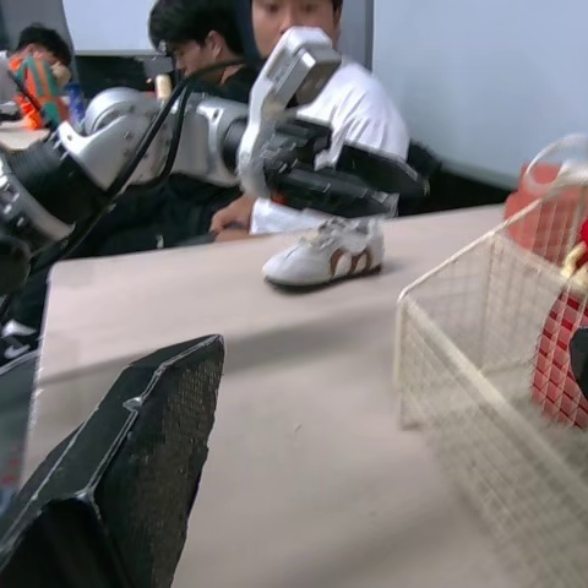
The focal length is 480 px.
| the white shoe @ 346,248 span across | 6.4cm |
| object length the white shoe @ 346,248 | 14.6cm |
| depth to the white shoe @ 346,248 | 56.7cm |
